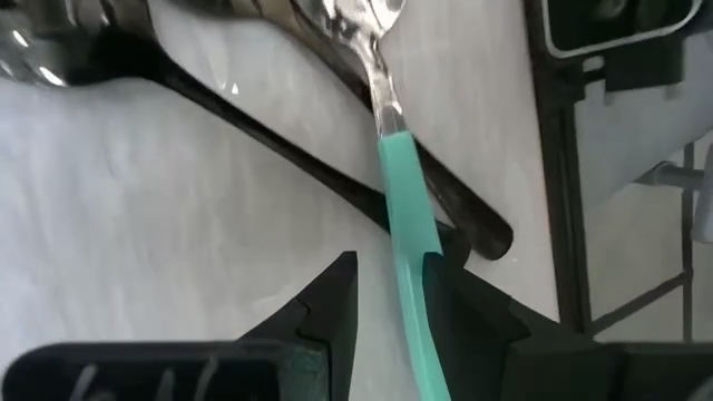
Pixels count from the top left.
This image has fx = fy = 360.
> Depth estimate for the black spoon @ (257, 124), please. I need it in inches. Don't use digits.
four inches
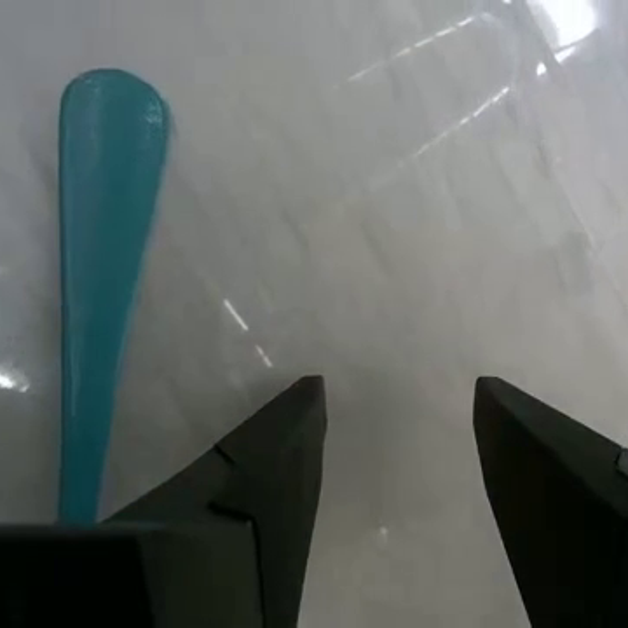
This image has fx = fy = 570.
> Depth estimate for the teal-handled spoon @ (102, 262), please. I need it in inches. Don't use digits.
four inches
